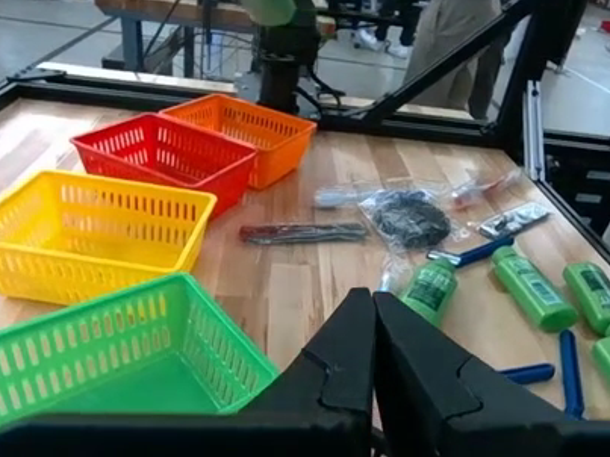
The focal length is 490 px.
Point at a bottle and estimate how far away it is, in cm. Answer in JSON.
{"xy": [553, 315], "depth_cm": 41.0}
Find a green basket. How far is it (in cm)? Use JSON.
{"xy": [143, 351], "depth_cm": 32.3}
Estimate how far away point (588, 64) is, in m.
4.605
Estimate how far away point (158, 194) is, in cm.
42.3
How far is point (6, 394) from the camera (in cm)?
27.0
